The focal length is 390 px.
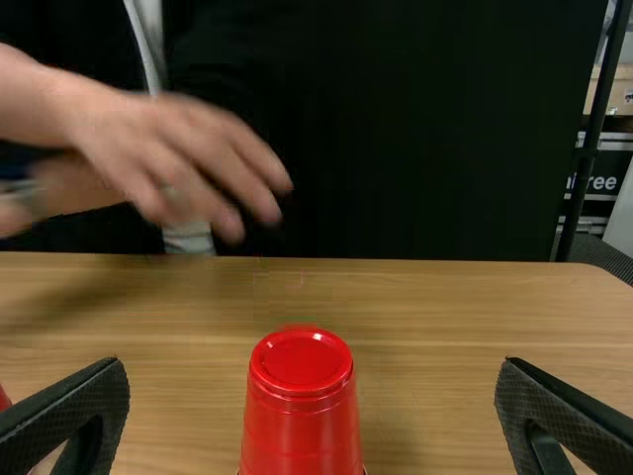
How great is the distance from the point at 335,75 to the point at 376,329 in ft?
1.433

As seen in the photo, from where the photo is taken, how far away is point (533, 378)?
7.9 centimetres

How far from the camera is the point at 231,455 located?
29.6 cm

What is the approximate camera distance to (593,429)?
0.204ft

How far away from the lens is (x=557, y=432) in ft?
0.236

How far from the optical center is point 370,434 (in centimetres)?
31.5

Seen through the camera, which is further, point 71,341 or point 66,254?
point 66,254

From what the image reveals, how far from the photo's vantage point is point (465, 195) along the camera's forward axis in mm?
804

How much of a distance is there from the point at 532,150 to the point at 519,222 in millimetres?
155

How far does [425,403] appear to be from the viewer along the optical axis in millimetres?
349

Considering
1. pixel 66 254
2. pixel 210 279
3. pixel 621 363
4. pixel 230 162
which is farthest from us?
pixel 66 254

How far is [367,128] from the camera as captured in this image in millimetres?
707

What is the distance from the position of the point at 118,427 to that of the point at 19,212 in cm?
39.0

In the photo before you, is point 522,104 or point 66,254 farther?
point 522,104

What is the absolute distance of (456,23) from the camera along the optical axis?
691mm

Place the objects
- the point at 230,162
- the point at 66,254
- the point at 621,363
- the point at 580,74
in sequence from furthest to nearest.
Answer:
the point at 580,74, the point at 66,254, the point at 621,363, the point at 230,162

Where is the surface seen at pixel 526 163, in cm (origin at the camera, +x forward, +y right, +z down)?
(80.2, 45.6, -15.9)

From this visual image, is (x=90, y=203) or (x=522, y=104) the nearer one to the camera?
(x=90, y=203)

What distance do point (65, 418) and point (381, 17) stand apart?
73.2cm

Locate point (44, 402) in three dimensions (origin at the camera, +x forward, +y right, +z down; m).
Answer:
(0.069, -0.048, 0.030)

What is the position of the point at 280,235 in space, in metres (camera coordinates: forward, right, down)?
(0.710, -0.055, -0.008)

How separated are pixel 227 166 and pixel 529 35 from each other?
727mm

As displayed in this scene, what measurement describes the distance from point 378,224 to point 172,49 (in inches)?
18.66
